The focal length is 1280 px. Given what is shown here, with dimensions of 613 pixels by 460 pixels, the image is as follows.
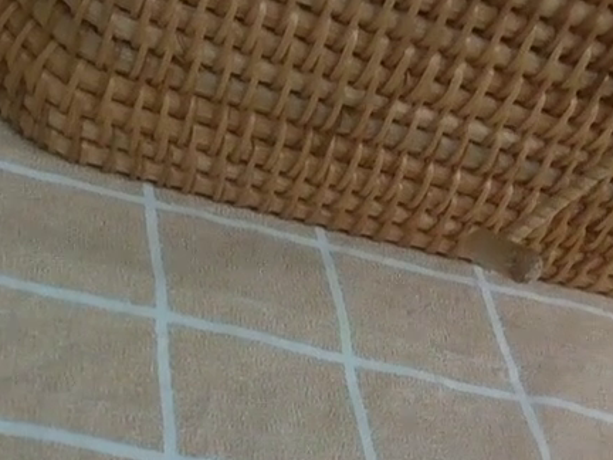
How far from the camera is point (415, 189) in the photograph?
1.088 feet

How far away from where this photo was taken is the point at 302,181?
327mm

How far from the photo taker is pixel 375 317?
33.2cm

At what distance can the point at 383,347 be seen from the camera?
1.068 ft

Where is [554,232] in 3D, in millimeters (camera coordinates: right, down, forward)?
(65, 1, 354)

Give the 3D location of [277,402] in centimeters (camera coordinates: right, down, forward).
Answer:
(-0.6, 3.9, 29.3)

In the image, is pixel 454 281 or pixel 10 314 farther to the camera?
pixel 454 281

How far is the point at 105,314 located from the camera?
28.7 centimetres

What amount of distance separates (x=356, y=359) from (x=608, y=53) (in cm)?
9.0

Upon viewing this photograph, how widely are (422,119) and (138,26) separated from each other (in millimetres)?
72

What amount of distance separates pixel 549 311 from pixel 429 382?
6.3cm

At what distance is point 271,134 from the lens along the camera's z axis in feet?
1.03

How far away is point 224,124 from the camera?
0.31 meters

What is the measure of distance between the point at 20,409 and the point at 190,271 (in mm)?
70

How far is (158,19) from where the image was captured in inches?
11.26

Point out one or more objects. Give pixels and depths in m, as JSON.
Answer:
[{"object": "basket", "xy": [407, 37], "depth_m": 0.295}]

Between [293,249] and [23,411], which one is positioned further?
[293,249]
